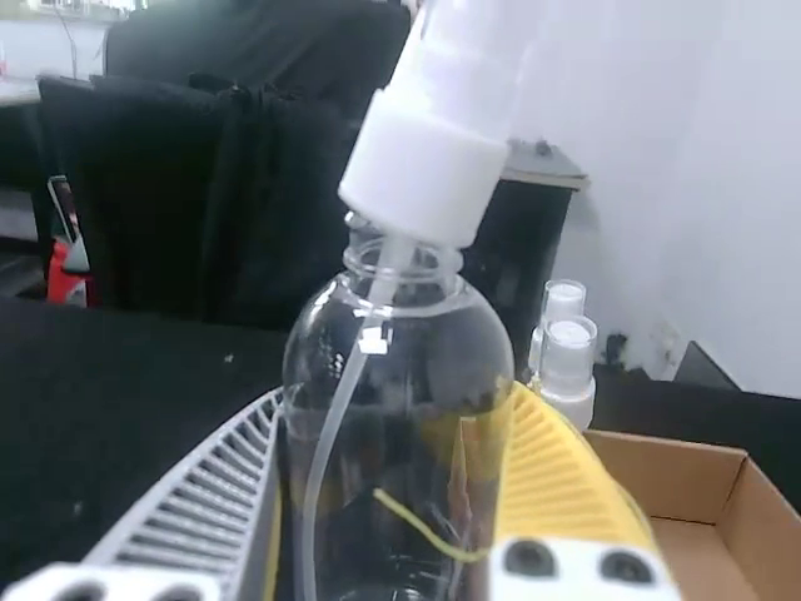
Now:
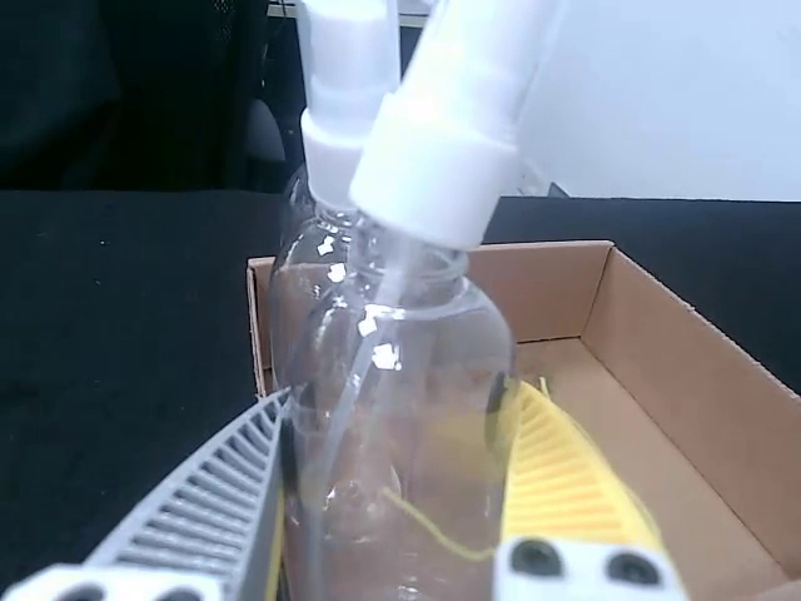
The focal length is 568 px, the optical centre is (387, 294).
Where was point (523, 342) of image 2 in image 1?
[666, 527]
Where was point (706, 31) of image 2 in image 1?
out of view
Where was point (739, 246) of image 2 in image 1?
out of view
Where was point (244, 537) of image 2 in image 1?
on the gripper
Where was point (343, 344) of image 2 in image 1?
moved
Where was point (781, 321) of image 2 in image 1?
out of view
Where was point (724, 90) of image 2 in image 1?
out of view
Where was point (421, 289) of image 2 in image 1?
moved
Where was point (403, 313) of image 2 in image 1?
moved
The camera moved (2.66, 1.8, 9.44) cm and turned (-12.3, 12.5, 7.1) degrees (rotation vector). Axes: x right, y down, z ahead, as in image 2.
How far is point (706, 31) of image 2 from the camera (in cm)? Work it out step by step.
Match in image 1: out of view, so can't triangulate
Estimated depth: about 85.8 cm
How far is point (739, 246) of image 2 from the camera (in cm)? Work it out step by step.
Match in image 1: out of view, so can't triangulate
Estimated depth: about 43.3 cm
